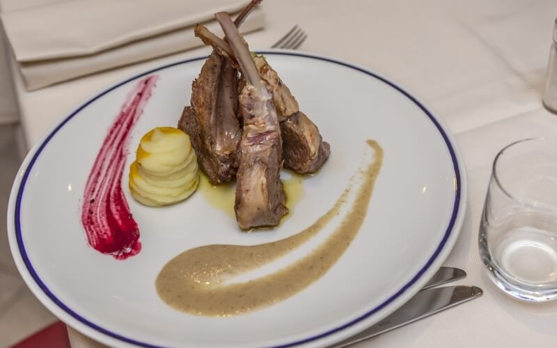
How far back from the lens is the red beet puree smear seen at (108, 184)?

616mm

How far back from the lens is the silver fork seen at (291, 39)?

728mm

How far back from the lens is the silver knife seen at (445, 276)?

530mm

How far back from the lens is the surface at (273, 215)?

577mm

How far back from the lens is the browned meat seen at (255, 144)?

574mm

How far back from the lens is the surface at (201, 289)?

538mm

